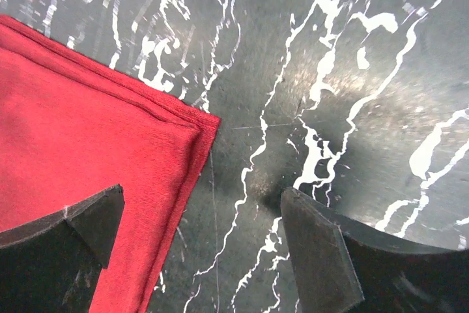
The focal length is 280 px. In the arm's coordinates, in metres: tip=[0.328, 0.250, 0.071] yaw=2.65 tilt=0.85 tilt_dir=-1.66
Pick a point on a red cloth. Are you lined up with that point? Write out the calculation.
Red cloth: pixel (83, 132)
Spot straight below the gripper: (234, 175)
Error right in the picture ~ -0.132 m
Error up in the picture ~ 0.030 m
Picture right, in the arm's axes = (cos(yaw), sin(yaw)) = (cos(2.65), sin(2.65)) = (-0.882, 0.472)
Picture up, in the arm's axes = (-sin(yaw), cos(yaw)) = (-0.472, -0.882)
Move = error right * picture right + error up * picture up = -0.132 * (-0.882, 0.472) + 0.030 * (-0.472, -0.882) = (0.102, -0.089) m
Target = tip + move = (0.328, 0.250) + (0.102, -0.089) = (0.430, 0.161) m
Distance to move = sqrt(0.102**2 + (-0.089)**2) = 0.135 m
Lined up (within 0.02 m)? 0.135 >= 0.02, so no
